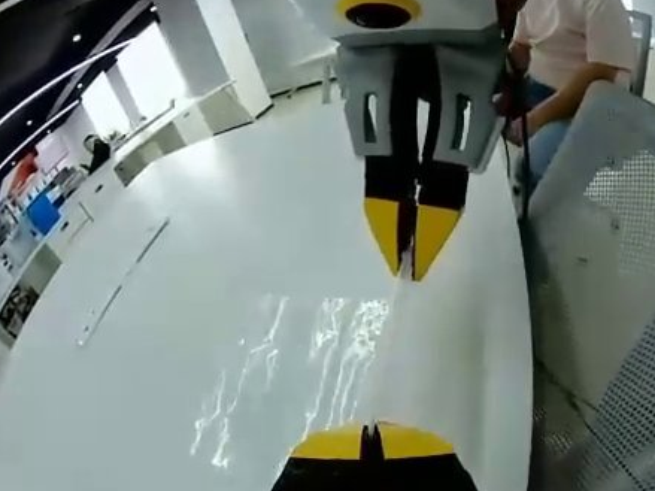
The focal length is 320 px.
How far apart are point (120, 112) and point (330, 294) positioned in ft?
20.84

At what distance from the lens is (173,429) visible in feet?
0.74

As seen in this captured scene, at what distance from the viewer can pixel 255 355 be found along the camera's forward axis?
0.856 feet

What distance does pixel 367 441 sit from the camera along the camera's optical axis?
3.47 inches

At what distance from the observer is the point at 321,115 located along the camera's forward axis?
0.72 meters

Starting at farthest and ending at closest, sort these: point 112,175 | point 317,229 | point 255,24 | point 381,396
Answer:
point 255,24, point 112,175, point 317,229, point 381,396

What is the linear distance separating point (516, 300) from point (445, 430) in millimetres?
117

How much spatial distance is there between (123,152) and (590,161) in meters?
3.59

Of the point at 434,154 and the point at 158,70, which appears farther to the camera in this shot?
the point at 158,70

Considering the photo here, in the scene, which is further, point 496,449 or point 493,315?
point 493,315

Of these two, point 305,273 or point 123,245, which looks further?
point 123,245

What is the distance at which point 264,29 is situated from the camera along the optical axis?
394.6cm

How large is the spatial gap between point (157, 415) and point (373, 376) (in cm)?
21.8

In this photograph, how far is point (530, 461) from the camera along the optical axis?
0.13 metres

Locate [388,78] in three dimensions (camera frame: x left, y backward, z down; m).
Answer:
(-0.027, -0.137, -0.082)

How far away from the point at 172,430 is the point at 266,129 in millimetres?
731

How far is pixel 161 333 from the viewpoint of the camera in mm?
328

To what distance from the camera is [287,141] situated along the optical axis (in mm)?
646

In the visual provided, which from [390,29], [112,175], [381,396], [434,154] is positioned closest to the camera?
[390,29]

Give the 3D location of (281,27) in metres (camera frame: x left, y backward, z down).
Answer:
(0.792, -3.890, -3.289)

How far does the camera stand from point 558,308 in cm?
18.9

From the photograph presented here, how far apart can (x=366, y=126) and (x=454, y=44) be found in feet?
0.20

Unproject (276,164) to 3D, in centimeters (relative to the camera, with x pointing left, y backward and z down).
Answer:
(9.4, -56.1, -14.8)
